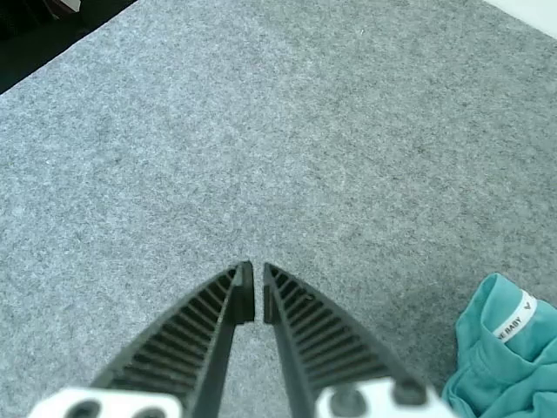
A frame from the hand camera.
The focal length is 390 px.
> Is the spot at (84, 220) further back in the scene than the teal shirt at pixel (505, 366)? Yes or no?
Yes
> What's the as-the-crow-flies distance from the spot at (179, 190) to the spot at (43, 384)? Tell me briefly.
I'd say 16.3 cm.
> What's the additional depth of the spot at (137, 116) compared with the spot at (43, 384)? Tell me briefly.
It's 8.2 cm farther away.
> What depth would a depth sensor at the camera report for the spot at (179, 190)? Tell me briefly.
About 31.7 cm from the camera.
